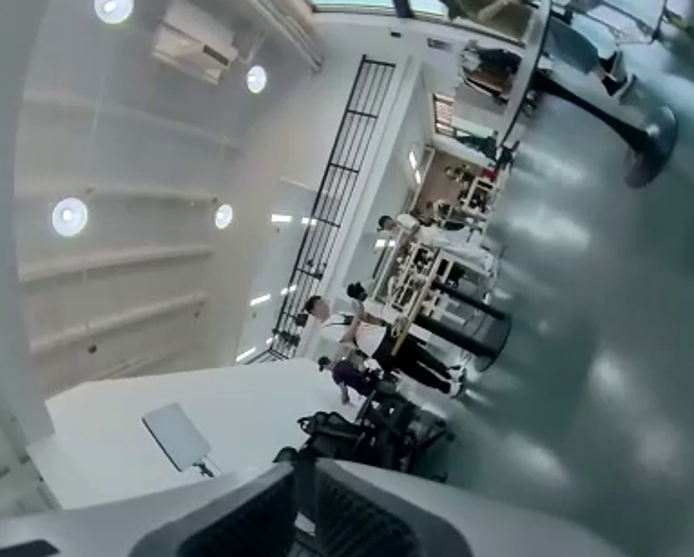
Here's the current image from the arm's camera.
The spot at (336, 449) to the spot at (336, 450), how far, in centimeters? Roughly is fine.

about 2 centimeters

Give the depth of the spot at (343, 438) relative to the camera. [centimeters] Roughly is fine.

about 224 centimeters

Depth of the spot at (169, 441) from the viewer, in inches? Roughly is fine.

about 49 inches

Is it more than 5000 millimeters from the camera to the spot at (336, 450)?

no

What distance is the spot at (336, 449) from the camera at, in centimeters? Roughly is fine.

about 218 centimeters

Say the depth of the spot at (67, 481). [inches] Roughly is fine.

about 37 inches

